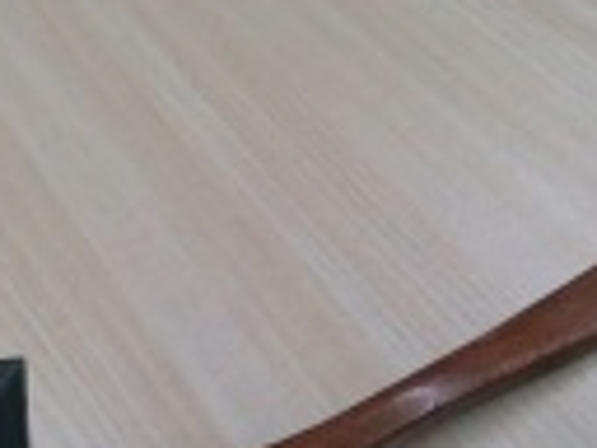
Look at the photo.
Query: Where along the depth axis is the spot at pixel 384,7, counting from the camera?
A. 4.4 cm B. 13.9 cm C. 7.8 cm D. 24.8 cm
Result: D. 24.8 cm
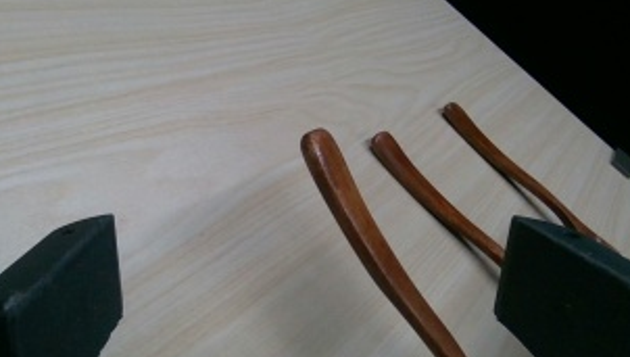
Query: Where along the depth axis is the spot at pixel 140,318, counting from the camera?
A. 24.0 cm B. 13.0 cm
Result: B. 13.0 cm
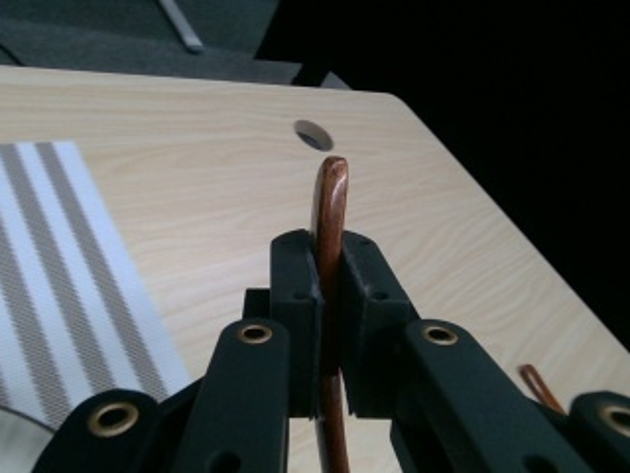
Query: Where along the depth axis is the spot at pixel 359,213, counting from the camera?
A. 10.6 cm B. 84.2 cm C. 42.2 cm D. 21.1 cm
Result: C. 42.2 cm
